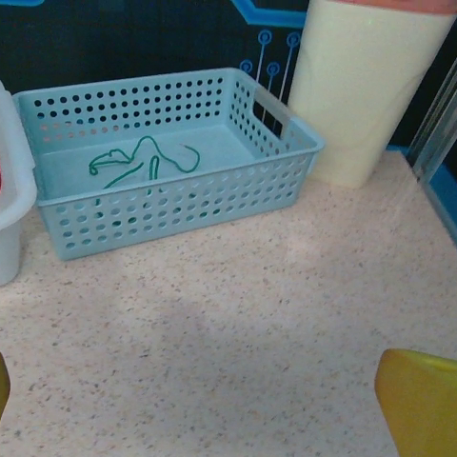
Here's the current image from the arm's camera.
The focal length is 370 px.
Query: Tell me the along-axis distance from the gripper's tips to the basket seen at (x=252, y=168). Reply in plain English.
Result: The forward distance from the fingertips along the gripper's pointing direction to the basket seen at (x=252, y=168) is 11.1 in.
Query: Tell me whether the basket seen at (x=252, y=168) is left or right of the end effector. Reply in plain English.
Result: With the gripper as reference, the basket seen at (x=252, y=168) sits to the right.
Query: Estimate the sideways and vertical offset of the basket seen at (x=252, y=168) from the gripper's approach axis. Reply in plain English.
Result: The sideways and vertical offset from the gripper's axis to the basket seen at (x=252, y=168) is 2.5 in to the right and 1.3 in down.
